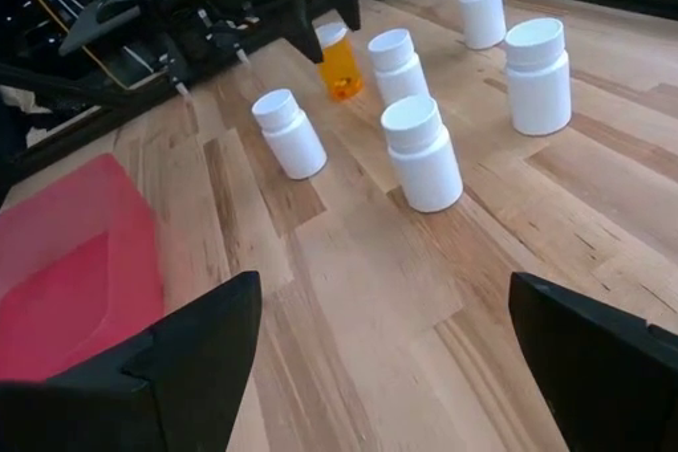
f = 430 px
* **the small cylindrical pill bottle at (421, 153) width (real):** 3.8 centimetres
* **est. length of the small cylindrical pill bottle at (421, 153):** 7.8 centimetres
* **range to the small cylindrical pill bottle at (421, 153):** 26.3 centimetres
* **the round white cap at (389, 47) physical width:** 3.5 centimetres
